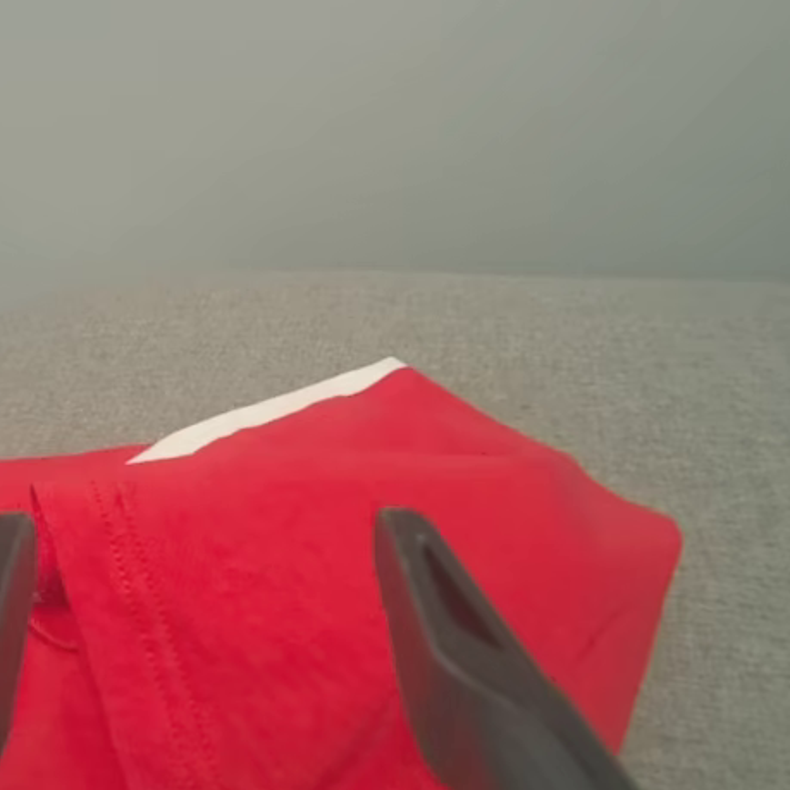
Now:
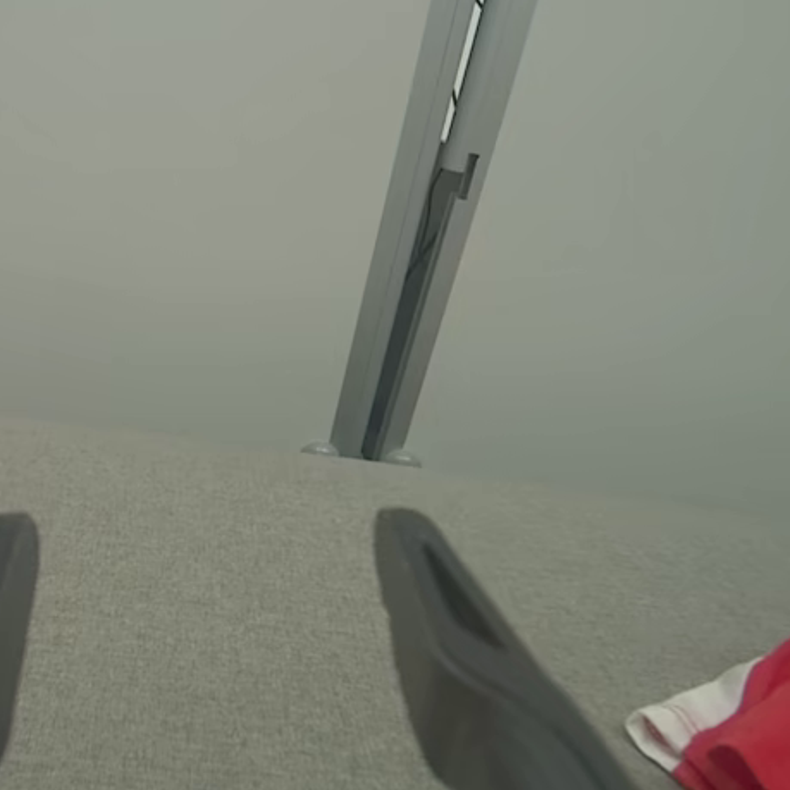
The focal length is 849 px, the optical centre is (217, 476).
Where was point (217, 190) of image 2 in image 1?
out of view
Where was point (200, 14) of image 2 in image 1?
out of view
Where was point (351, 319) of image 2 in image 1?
out of view
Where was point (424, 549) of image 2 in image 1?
on the gripper
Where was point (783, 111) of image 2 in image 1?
out of view
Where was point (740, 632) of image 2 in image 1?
out of view
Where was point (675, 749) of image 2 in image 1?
out of view
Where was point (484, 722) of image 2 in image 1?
on the gripper
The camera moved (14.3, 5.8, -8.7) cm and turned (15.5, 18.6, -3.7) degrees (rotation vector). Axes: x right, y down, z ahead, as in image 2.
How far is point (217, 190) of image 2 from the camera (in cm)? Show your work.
In image 1: out of view, so can't triangulate
Depth ≈ 65.9 cm
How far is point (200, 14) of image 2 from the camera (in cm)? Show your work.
In image 1: out of view, so can't triangulate
Depth ≈ 60.0 cm
